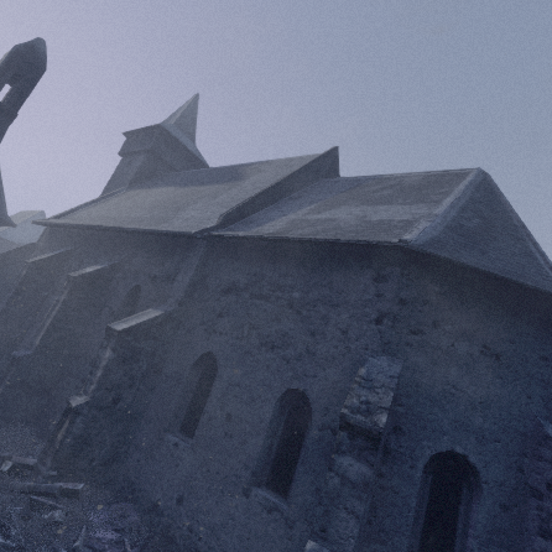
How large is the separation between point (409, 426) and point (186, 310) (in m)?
6.65

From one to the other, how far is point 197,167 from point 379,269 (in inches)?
805

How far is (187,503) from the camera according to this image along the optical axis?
8.89m

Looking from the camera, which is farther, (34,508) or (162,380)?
(162,380)

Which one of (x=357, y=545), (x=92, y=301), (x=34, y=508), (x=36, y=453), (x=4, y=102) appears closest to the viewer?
(x=357, y=545)

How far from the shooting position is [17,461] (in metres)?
9.84

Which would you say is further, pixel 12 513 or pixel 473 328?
pixel 12 513

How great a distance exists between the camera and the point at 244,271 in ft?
35.0

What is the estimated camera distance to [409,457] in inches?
283

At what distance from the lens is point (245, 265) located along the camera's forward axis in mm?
10750

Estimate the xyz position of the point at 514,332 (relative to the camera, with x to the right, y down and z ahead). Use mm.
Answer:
(4597, 1046, 7694)

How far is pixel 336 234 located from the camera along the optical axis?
9.33m

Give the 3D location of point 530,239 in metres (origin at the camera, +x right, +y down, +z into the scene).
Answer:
(5.92, -0.88, 9.06)

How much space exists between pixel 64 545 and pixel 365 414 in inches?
243

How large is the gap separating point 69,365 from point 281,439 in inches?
331

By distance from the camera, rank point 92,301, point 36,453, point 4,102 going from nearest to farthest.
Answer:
point 36,453 < point 92,301 < point 4,102

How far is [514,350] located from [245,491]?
5820 mm

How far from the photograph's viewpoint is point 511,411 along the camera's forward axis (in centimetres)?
737

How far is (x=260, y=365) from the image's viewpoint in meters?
9.13

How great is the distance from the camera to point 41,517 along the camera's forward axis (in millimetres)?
8256

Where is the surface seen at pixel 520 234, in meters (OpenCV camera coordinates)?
(5.78, -1.01, 9.18)

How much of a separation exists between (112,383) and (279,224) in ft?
19.3

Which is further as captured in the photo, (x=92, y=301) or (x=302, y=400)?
(x=92, y=301)
